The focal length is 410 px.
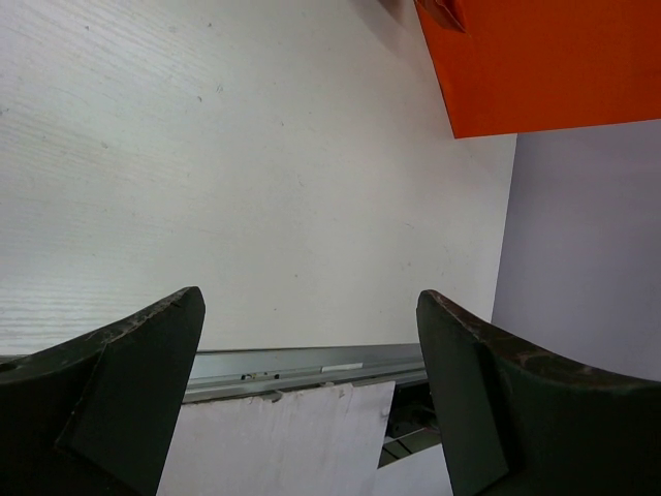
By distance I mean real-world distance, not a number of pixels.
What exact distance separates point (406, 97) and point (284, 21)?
0.658ft

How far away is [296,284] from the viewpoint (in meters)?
0.39

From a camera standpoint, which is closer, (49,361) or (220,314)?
(49,361)

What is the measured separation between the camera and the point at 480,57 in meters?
0.50

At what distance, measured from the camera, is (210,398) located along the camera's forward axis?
0.34 m

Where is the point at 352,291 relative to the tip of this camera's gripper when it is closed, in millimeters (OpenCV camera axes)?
(39, 28, 306)

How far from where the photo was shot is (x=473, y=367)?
0.09 metres

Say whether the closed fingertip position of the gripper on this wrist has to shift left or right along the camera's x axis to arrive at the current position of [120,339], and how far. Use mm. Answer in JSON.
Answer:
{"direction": "left", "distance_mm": 42}

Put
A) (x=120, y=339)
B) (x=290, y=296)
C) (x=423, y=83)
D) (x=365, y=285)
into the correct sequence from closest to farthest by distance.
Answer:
(x=120, y=339)
(x=290, y=296)
(x=365, y=285)
(x=423, y=83)

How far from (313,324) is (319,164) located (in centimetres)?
16.1

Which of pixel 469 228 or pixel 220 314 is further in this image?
pixel 469 228

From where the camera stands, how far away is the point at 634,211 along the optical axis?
0.70m

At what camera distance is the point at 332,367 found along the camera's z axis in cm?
44.9

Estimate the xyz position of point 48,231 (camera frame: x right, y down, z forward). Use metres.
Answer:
(-0.163, -0.012, 0.238)

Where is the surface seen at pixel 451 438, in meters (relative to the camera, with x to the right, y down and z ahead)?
(0.035, 0.051, 0.109)

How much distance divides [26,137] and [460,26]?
0.40 meters

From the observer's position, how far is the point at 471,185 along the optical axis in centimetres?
65.7

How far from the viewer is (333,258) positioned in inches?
16.78

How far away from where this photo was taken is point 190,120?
0.30 m

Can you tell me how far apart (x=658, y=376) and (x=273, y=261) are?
0.68 m

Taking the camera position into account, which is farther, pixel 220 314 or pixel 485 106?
pixel 485 106

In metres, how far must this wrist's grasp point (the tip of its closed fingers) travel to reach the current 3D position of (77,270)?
0.18

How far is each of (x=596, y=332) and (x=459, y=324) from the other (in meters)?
0.77

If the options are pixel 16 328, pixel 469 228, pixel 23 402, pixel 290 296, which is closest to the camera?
pixel 23 402

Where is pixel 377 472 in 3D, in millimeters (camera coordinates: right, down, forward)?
(74, 298, 544)

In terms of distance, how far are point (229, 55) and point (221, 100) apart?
0.04m

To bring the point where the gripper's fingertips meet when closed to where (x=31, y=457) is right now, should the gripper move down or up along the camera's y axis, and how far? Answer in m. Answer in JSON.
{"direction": "down", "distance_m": 0.017}
